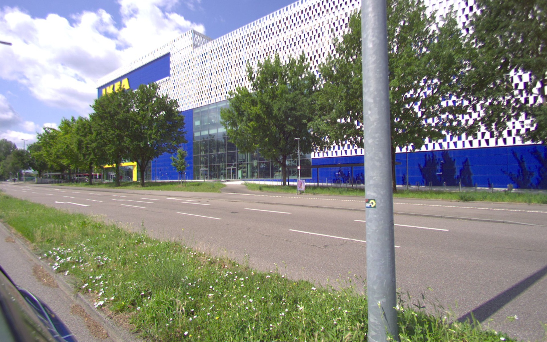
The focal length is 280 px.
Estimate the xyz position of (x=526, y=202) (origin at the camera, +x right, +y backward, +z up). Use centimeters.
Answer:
(1326, -1465, -162)

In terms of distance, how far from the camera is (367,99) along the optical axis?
2011 mm

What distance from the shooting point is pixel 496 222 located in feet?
34.6

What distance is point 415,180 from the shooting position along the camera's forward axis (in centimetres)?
3425

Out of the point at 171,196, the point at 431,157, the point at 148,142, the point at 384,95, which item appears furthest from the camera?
the point at 148,142

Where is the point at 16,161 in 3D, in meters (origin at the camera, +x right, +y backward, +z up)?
(-66.95, -75.37, 2.13)

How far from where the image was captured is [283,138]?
27.9m

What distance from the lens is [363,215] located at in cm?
1228

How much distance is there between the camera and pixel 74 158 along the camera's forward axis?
52573mm

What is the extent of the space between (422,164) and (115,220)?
33.8 meters

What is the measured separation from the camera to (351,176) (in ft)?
129

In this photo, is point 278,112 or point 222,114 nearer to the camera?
point 278,112

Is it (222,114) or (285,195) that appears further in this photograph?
(222,114)

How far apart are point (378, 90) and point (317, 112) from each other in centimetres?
2956

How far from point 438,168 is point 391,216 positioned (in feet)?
83.0

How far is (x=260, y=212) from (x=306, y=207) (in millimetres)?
4285

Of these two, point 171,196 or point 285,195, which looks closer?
point 285,195

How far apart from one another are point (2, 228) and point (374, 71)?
11.0 m

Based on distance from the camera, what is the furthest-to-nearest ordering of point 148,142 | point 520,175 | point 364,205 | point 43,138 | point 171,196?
point 43,138 > point 148,142 > point 520,175 > point 171,196 > point 364,205

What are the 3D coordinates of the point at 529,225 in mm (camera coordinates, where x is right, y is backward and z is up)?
(8809, -9625, -1832)

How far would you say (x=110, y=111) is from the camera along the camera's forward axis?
37294 millimetres

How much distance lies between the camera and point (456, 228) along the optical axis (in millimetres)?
8706

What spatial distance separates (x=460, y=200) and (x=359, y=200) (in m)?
5.55
